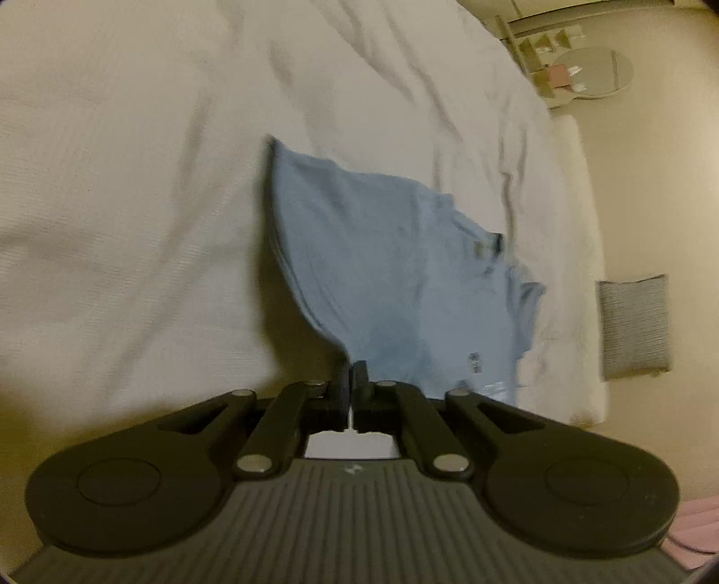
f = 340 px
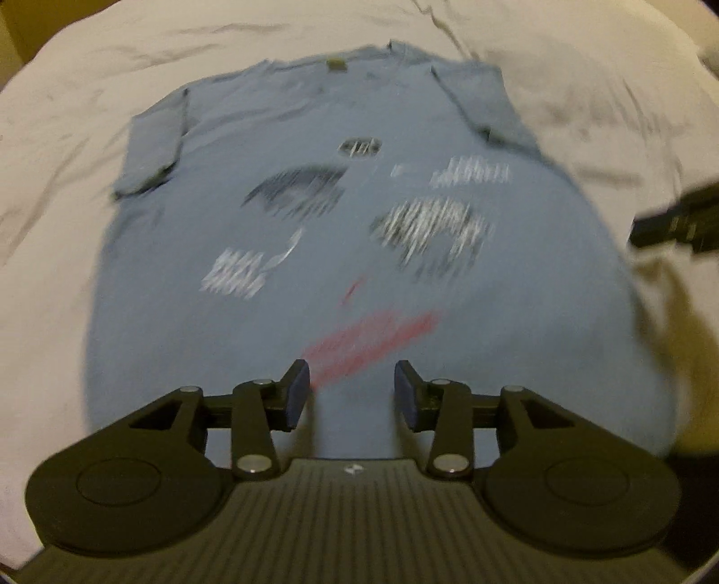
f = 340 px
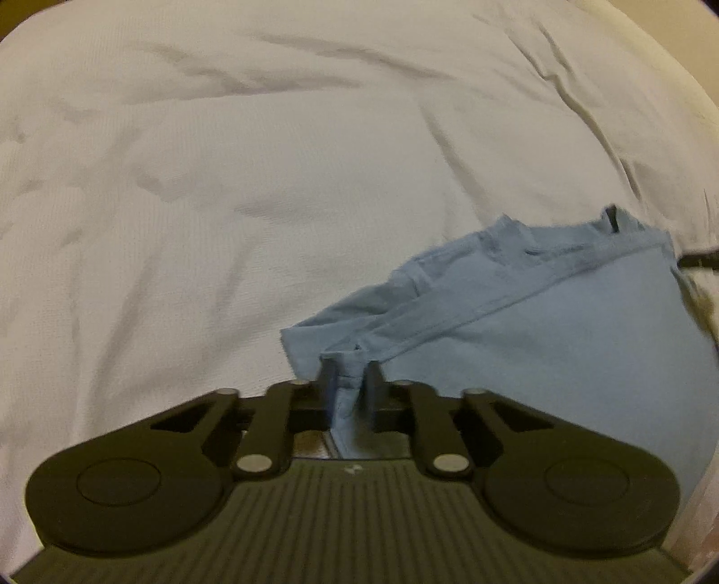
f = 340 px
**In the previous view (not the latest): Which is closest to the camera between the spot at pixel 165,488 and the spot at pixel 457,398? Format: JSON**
{"estimate": "spot at pixel 165,488"}

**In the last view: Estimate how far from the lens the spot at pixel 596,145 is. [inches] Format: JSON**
{"estimate_in": 12.2}

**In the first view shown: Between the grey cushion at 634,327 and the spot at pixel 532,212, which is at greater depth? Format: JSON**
{"estimate": "grey cushion at 634,327"}

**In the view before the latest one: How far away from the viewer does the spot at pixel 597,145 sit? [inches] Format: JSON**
{"estimate_in": 11.1}

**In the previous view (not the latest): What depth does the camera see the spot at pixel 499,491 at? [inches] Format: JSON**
{"estimate_in": 1.9}

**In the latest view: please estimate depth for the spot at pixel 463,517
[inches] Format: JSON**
{"estimate_in": 1.8}

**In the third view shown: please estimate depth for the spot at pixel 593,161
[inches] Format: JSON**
{"estimate_in": 11.4}

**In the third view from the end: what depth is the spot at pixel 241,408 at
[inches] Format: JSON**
{"estimate_in": 3.4}

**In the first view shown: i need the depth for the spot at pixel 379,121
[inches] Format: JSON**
{"estimate_in": 9.3}

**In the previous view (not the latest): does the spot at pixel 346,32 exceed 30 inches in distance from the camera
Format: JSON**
{"estimate": false}

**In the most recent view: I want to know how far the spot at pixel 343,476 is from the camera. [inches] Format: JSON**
{"estimate_in": 2.3}

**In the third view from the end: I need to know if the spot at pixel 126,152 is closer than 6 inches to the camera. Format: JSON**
{"estimate": true}

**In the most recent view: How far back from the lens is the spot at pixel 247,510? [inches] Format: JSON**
{"estimate_in": 1.8}

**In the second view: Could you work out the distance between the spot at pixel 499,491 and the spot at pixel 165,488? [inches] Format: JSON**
{"estimate_in": 2.4}

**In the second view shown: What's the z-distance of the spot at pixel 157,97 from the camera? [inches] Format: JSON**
{"estimate_in": 11.5}

